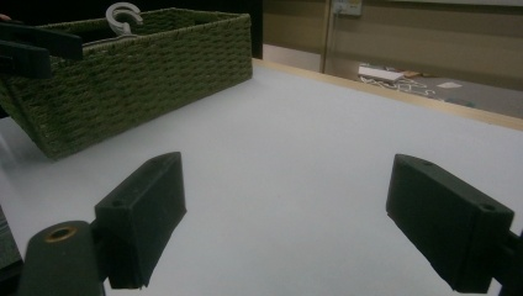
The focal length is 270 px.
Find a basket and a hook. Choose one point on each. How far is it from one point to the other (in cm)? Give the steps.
Basket: at (138, 77), depth ≈ 37.9 cm
Hook: at (120, 27), depth ≈ 51.2 cm
Difference across the image ≈ 16.3 cm
Depth difference = 51.2 − 37.9 = 13.3 cm
Distance = √(difference across the image² + depth difference²) = √(16.3² + 13.3²) = 21.0 cm
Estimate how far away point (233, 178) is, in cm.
29.9
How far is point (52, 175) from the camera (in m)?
0.31
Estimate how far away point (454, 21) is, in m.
1.28
